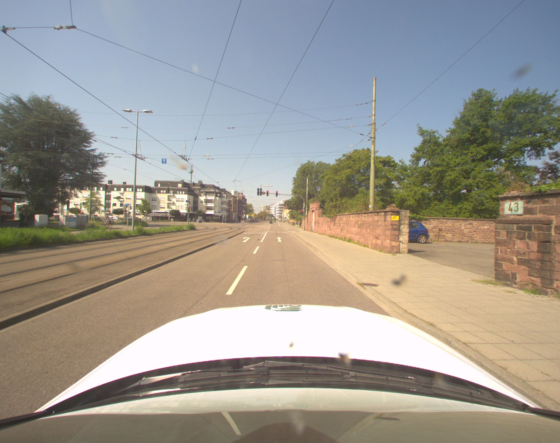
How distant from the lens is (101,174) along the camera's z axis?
4094cm

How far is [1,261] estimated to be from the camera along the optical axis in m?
7.43

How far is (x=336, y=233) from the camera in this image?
18.4m

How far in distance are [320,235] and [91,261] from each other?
17.3 meters

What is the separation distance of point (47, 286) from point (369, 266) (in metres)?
8.41

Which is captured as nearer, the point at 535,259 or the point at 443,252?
the point at 535,259

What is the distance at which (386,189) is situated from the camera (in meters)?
32.7

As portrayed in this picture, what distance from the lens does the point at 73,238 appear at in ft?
40.2

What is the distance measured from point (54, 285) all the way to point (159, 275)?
2143 mm

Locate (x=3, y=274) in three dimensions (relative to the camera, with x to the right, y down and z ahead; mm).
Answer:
(-7090, 1355, 5799)

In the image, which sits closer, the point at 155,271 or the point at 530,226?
the point at 530,226

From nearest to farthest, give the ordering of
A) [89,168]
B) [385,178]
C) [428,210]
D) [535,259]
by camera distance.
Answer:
[535,259], [428,210], [385,178], [89,168]

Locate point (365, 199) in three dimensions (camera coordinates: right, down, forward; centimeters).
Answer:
(654, -164, 1721)

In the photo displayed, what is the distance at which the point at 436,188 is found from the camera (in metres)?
27.0

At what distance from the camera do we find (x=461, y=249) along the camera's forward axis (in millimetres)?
12564

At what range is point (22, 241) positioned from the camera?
9.83 metres

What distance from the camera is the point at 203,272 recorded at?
6714mm

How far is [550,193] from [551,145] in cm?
2924

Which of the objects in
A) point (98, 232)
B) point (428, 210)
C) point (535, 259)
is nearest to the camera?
point (535, 259)

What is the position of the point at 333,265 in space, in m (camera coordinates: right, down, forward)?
(1.79, 1.47, 7.56)

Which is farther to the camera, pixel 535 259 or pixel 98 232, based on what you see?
pixel 98 232

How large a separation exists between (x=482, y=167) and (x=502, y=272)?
24468 millimetres

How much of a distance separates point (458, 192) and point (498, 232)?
26021 mm
